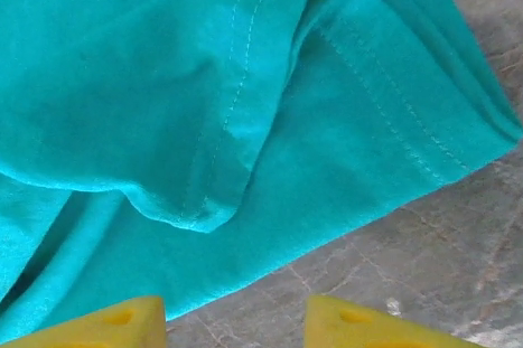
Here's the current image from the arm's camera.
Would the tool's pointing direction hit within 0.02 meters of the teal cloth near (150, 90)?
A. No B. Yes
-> A
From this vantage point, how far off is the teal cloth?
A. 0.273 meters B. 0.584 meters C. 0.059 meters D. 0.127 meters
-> D
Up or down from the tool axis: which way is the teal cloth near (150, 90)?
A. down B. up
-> B
